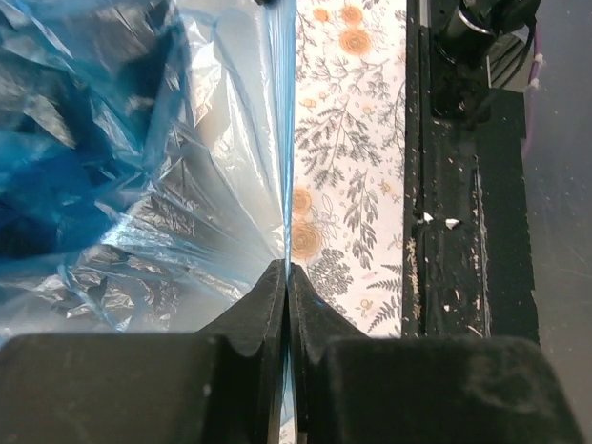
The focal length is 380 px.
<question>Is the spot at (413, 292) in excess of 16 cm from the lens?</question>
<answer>Yes</answer>
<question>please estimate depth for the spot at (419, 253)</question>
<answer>39.8 cm</answer>
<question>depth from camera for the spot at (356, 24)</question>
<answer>46.9 cm</answer>
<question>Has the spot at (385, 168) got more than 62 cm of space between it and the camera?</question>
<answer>No</answer>
